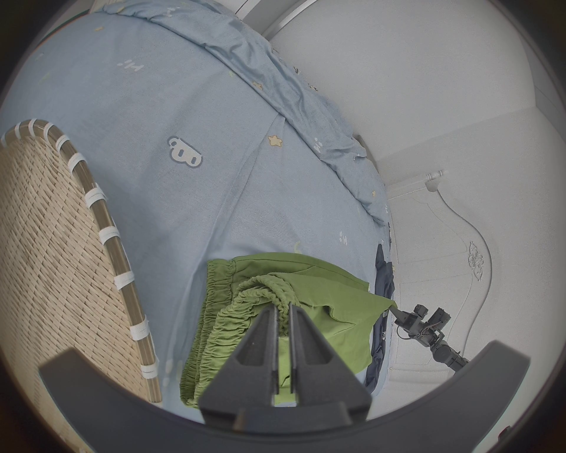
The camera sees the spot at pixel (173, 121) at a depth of 158 mm.
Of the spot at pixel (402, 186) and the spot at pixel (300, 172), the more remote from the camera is the spot at pixel (402, 186).
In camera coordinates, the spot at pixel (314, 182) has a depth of 375 mm.
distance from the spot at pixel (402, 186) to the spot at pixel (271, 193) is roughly 1301 mm
